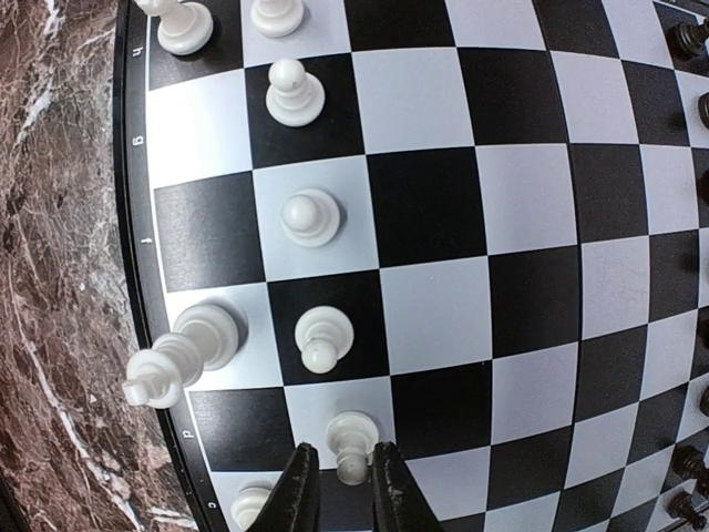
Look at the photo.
Query: How far does the camera sit from the surface at (143, 306)?
Result: The camera is 10.6 cm from the surface at (143, 306).
Query: the depth at the surface at (350, 246)?
Result: The surface at (350, 246) sits about 10.3 cm away.
Query: The surface at (335, 504): less than 9 cm from camera? Write 1 for yes and 0 for no.
Result: 0
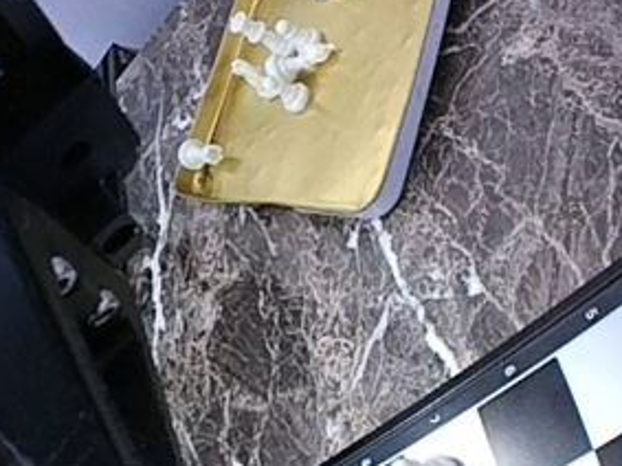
Query: How far does the camera sit from the surface at (502, 214)?
Result: The camera is 27.2 cm from the surface at (502, 214).
Query: the depth at the surface at (453, 130)?
Result: The surface at (453, 130) sits about 30.5 cm away.
Query: The surface at (3, 152): less than 18 cm from camera? Write 1 for yes and 0 for no.
Result: 1
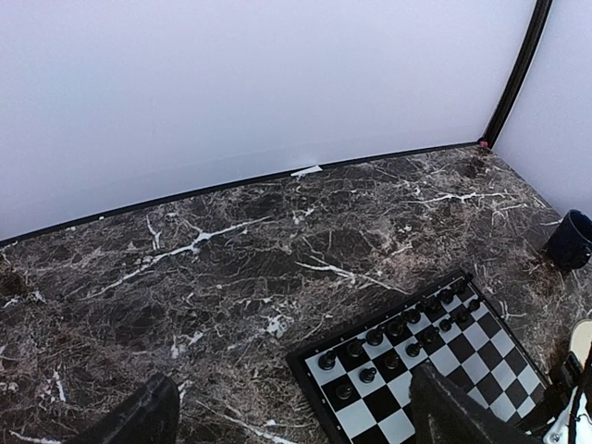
Query: How far does the camera sit from the surface at (277, 318)?
Result: The camera is 35.7 cm from the surface at (277, 318).
Query: the depth at the surface at (129, 75)?
Result: The surface at (129, 75) sits about 34.1 cm away.
Query: The surface at (19, 146): less than 80 cm from camera? Write 1 for yes and 0 for no.
Result: 1
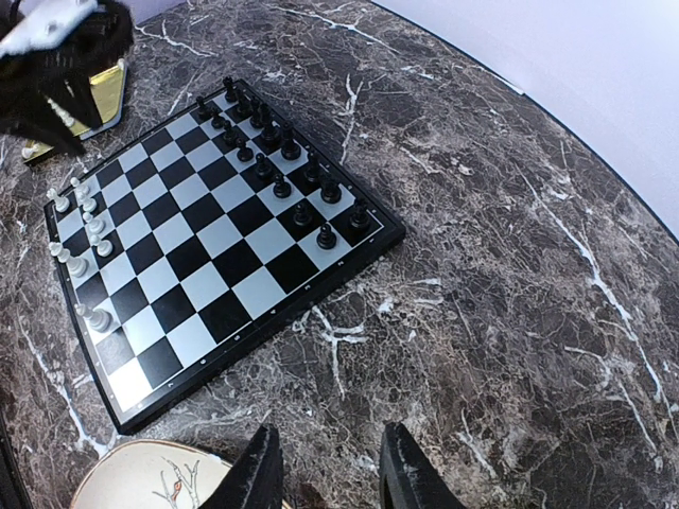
Query: How far does the camera sit from the surface at (454, 75)?
Result: The camera is 41.1 cm from the surface at (454, 75).
Query: the depth at the surface at (328, 101)?
Result: The surface at (328, 101) sits about 39.1 cm away.
Query: The surface at (288, 246): less than 50 cm from camera? Write 1 for yes and 0 for no.
Result: 1
